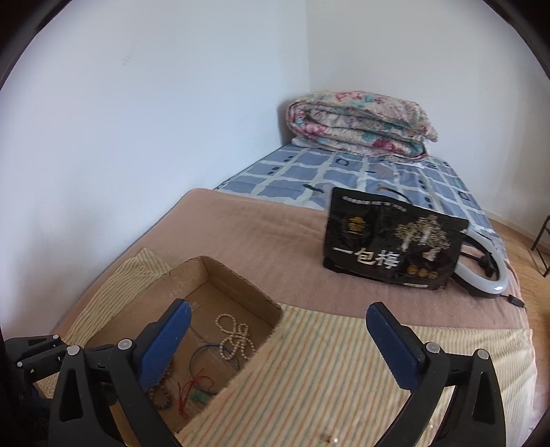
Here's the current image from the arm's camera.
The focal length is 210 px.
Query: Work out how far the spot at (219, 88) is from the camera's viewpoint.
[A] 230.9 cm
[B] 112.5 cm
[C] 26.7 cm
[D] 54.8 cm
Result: D
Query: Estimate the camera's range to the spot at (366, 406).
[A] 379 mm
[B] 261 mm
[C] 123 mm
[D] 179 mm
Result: D
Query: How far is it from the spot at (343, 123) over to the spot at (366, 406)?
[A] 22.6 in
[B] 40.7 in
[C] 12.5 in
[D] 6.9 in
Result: B
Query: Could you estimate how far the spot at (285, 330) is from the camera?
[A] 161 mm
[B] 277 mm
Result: B
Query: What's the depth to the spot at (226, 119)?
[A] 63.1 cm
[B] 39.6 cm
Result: A
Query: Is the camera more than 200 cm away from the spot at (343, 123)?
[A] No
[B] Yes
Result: A
